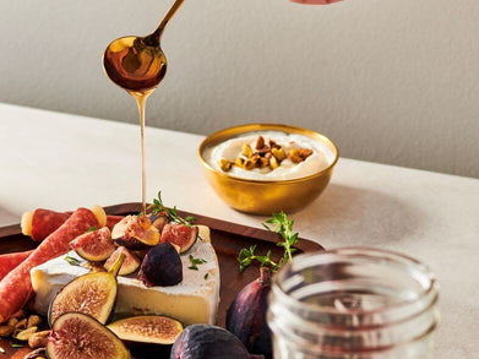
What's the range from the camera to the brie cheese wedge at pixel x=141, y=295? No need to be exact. About 90 centimeters from the camera.
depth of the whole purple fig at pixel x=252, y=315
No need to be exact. The depth is 86 centimeters.
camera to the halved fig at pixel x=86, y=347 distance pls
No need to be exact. Close to 85 centimeters.
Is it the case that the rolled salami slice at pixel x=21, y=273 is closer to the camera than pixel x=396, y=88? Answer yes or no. Yes.
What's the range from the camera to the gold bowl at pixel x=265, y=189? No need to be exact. About 101 centimeters from the camera.
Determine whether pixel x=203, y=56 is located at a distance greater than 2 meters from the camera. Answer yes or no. No.
